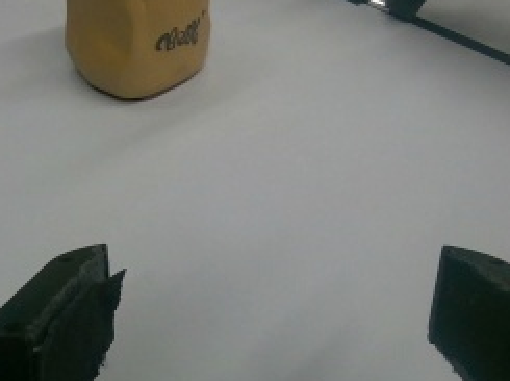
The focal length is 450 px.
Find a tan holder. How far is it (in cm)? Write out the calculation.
Position in the image: (138, 42)
Opposite edges: (67, 46), (207, 46)
Apparent span = 207 - 67 = 140 px
Real span ~ 7.8 cm
Depth = focal length * real span / apparent span = 450 * 7.8 / 140 = 25.1 cm
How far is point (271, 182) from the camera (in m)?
0.23
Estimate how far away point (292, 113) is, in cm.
27.2
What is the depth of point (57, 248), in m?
0.19
